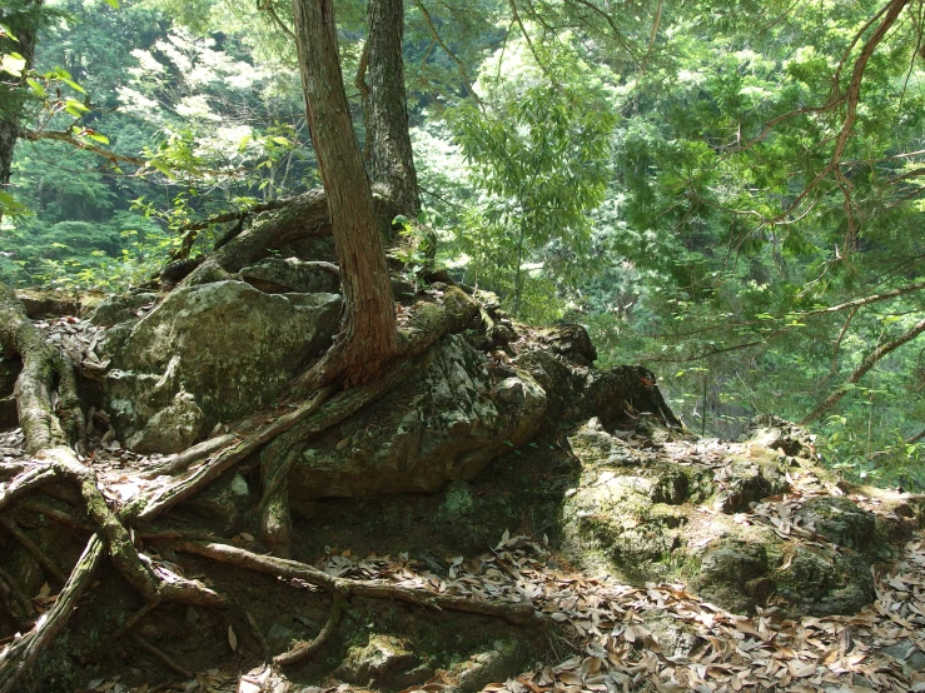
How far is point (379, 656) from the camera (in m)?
2.863
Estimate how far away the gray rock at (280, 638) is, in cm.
289.5
